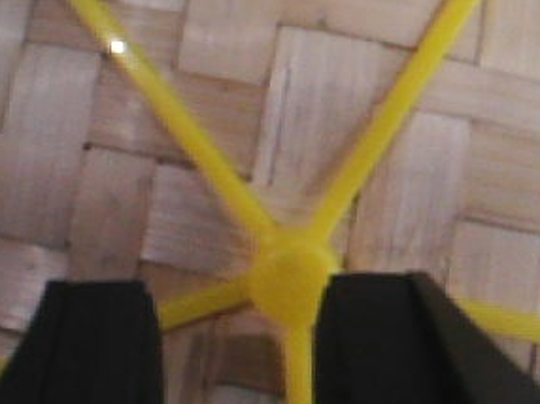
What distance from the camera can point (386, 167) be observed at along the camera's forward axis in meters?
0.15

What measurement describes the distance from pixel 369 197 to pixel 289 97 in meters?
0.02

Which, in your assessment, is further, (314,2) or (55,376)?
(314,2)

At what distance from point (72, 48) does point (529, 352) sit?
9.2 cm

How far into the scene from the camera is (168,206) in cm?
15.6

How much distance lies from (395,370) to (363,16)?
7.6cm

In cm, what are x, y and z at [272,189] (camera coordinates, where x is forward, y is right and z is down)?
(15.4, 0.0, -0.2)

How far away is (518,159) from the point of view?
158mm

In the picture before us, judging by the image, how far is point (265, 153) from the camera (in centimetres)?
15.4

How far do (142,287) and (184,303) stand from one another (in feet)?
0.15

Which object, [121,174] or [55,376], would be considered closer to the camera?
[55,376]

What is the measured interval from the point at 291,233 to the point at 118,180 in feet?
0.10

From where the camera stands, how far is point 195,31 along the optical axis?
157 mm

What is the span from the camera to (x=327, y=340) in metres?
0.11

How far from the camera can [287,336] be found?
0.15 m

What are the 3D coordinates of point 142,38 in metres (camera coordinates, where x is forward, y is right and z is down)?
(0.157, -0.022, -0.028)

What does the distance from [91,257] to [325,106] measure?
1.85 inches

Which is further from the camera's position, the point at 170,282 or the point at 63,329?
the point at 170,282

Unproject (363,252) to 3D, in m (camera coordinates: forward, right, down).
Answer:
(0.154, 0.015, 0.008)

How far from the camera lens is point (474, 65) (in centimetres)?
15.7

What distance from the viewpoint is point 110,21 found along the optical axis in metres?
0.16
